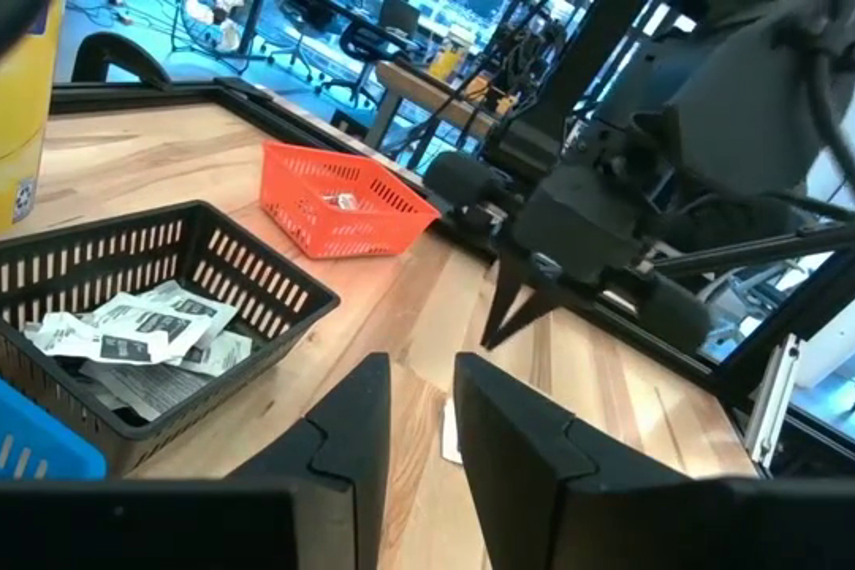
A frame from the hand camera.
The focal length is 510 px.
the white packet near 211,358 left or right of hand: Left
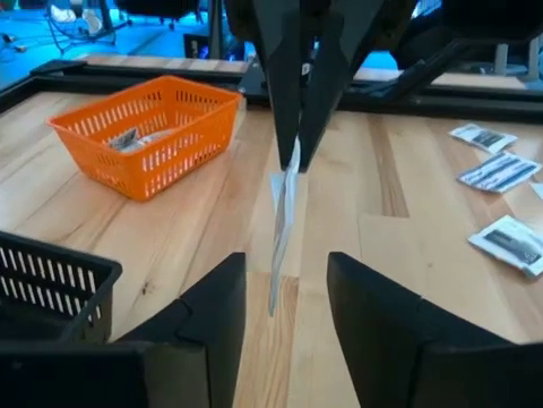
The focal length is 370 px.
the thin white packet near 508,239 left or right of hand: Right
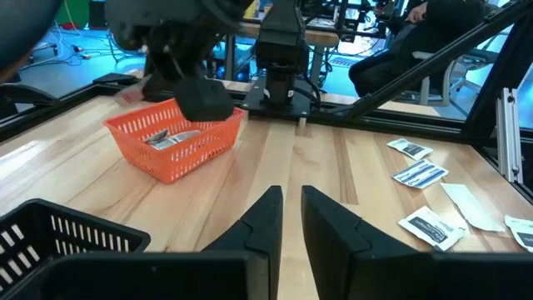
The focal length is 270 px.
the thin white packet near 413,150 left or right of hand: Right
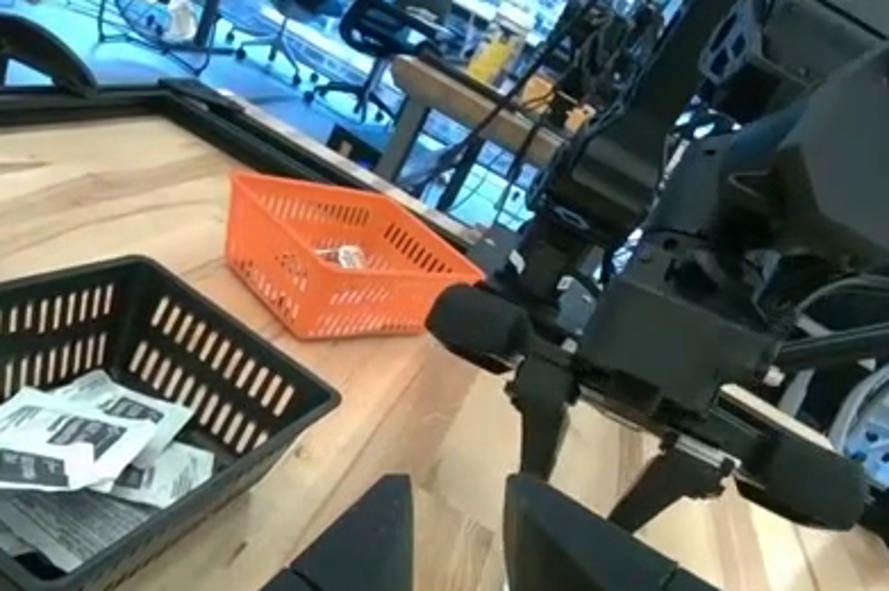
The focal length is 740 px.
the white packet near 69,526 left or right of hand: Left
